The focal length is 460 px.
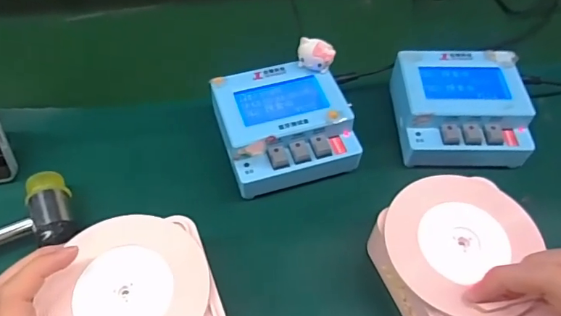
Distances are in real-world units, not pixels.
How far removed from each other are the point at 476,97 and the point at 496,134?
3.5 centimetres

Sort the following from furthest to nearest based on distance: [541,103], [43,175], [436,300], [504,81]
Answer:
[541,103]
[504,81]
[43,175]
[436,300]

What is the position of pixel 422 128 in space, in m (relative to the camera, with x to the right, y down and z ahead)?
(0.117, -0.024, 0.383)

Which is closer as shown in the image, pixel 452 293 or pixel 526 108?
pixel 452 293

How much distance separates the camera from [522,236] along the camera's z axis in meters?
0.305

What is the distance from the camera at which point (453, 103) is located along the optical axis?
1.243ft

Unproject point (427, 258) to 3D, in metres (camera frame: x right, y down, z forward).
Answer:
(0.095, 0.064, 0.296)

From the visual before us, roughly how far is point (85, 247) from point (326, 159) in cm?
18.5

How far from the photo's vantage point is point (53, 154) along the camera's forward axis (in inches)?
15.37

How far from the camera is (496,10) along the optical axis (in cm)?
55.7

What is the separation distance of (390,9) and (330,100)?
245mm

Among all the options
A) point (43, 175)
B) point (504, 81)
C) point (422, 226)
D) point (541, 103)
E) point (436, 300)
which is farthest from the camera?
point (541, 103)

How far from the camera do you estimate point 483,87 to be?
39.2 cm

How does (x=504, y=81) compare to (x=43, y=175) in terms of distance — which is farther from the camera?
(x=504, y=81)

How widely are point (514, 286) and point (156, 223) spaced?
0.219 metres

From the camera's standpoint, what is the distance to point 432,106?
0.374 m

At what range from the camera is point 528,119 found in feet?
1.243

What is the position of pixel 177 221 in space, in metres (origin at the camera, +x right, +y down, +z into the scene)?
(-0.069, 0.042, 0.309)

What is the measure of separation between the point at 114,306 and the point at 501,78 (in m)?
0.350

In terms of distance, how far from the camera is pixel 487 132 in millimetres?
375

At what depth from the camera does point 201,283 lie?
0.928ft

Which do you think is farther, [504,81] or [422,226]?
[504,81]

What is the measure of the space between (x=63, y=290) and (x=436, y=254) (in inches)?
9.16
